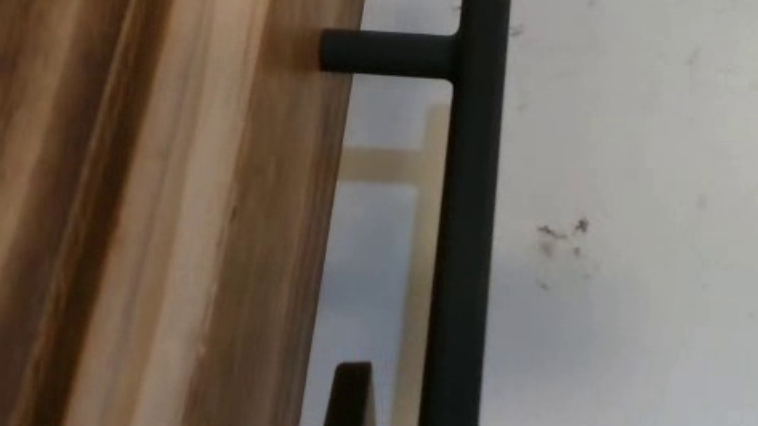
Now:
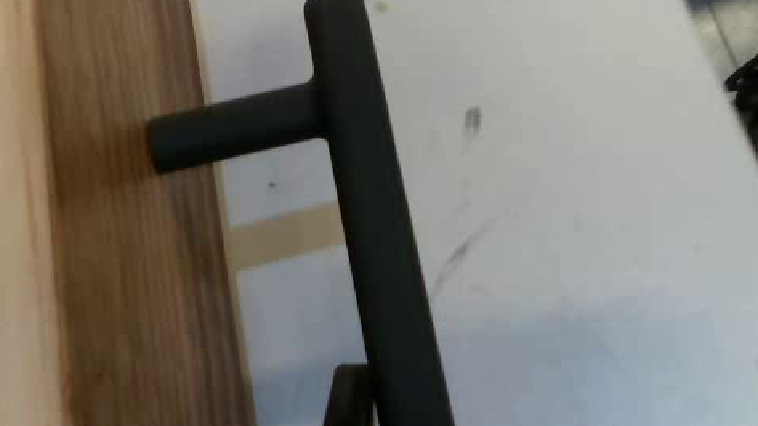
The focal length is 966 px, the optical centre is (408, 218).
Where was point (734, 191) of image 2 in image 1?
out of view
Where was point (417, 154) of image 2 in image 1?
out of view
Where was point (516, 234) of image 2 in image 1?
out of view
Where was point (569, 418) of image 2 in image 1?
out of view
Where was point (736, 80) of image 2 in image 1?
out of view
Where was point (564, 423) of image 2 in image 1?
out of view
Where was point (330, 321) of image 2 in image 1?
out of view
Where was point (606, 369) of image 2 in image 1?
out of view
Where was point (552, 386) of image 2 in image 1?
out of view
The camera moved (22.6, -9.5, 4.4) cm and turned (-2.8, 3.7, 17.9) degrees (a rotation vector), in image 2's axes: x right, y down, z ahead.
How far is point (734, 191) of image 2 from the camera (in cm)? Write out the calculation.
Match in image 1: out of view, so can't triangulate
Depth ≈ 26.5 cm
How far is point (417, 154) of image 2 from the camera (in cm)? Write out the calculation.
Match in image 1: out of view, so can't triangulate
Depth ≈ 28.5 cm
